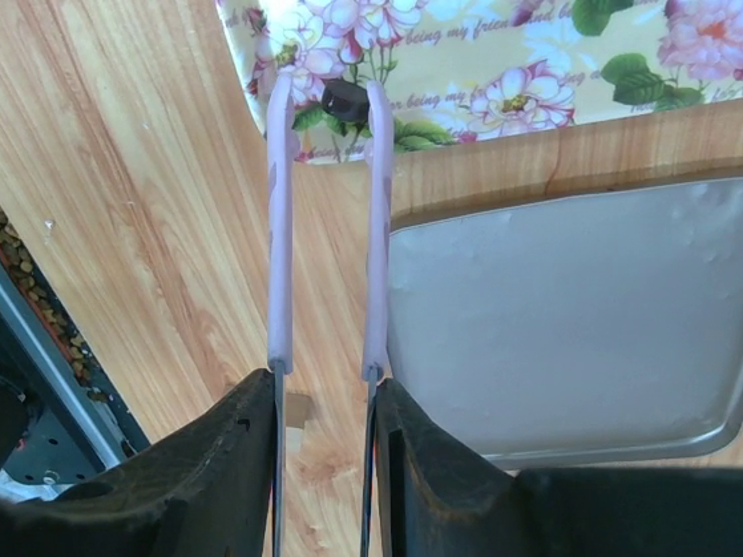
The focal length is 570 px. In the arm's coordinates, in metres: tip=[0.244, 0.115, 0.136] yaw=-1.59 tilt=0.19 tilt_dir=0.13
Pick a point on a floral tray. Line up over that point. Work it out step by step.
Floral tray: at (491, 67)
Spot straight below the gripper: (342, 174)
Offset right in the picture ≈ 0.055 m
Offset up in the picture ≈ 0.046 m
Picture right, in the arm's axes = (cos(yaw), sin(yaw)) = (cos(-1.59), sin(-1.59)) = (-0.019, -1.000)
Picture up, in the arm's axes = (-sin(yaw), cos(yaw)) = (1.000, -0.019)
Move = offset right × picture right + offset up × picture up = 0.055 × (-0.019, -1.000) + 0.046 × (1.000, -0.019) = (0.045, -0.056) m
Goal = tip + move = (0.244, 0.115) + (0.045, -0.056) = (0.289, 0.059) m
Length of the move = √(0.045² + (-0.056)²) = 0.072 m
Lined up before the move (within 0.02 m)? 0.072 ≥ 0.02, so no
